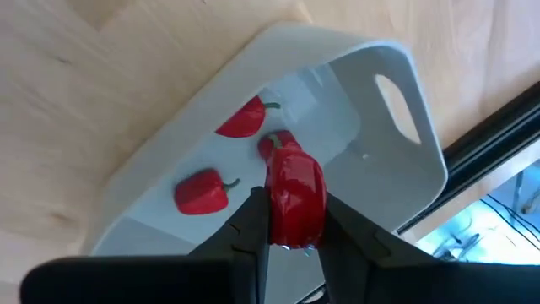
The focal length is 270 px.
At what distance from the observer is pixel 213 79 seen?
0.527 feet

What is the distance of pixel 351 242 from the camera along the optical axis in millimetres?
70

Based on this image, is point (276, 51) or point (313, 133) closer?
point (276, 51)

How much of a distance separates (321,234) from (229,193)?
13.5 centimetres

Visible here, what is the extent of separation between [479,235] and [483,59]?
3.343 meters

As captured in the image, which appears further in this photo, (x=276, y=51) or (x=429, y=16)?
(x=429, y=16)

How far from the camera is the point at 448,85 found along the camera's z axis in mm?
240

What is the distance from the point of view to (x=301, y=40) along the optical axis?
0.119 metres

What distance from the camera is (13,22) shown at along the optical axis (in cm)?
11.9

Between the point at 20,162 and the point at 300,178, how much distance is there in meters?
0.164

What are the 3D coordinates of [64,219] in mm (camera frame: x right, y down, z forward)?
(-140, 44, 184)

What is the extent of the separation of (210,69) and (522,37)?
27.0cm

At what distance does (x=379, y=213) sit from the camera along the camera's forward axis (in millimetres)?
188

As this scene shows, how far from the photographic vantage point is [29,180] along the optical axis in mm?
161

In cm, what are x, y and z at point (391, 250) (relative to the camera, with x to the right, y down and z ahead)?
(2.8, 2.2, 6.2)

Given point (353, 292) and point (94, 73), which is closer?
point (353, 292)

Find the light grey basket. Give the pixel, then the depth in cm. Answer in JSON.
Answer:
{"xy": [396, 182], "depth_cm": 18.7}

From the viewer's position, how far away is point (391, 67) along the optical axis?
0.113m
